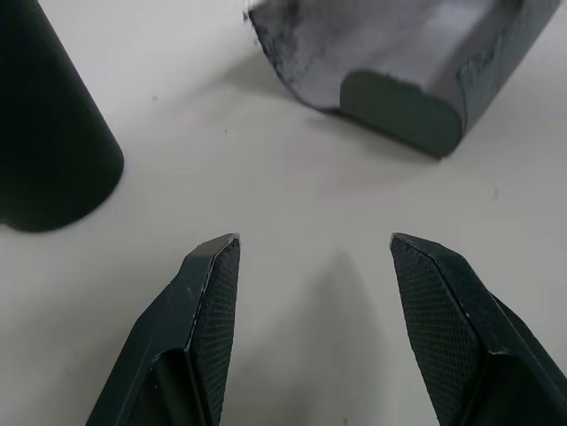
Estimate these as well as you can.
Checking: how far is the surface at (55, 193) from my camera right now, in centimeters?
About 14.4 cm

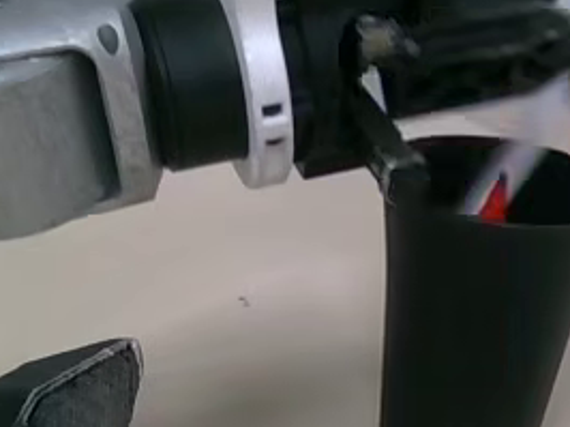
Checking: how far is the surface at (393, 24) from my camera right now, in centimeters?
About 23.8 cm

